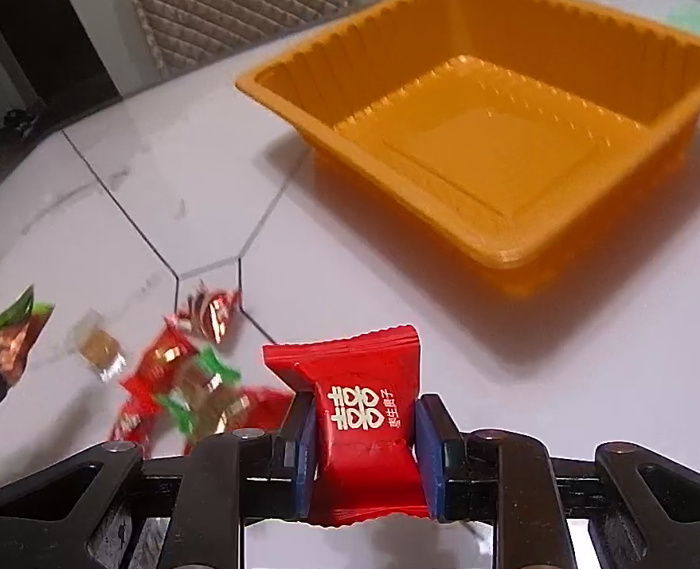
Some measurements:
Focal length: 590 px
Say which is nearer to the lens: the spot at pixel (643, 264) or the spot at pixel (572, 426).
Answer:
The spot at pixel (572, 426)
Say the depth of the spot at pixel (283, 284).
Answer:
Around 353 mm
Based on this photo, what's the distance between the spot at pixel (572, 426) and the spot at pixel (101, 15)?
Answer:
Around 1484 mm
In this picture, how far from the camera is the spot at pixel (489, 31)?
Answer:
Around 436 mm
Estimate, in the real 3D scene, the distance from the spot at pixel (191, 237) to the spot at pixel (643, 264).
Answer:
Around 296 mm
Camera distance of the spot at pixel (648, 344)?
Answer:
Around 253 mm
How far does the spot at pixel (101, 15) lie from the point of view of this shot?
Answer:
Around 1303 mm
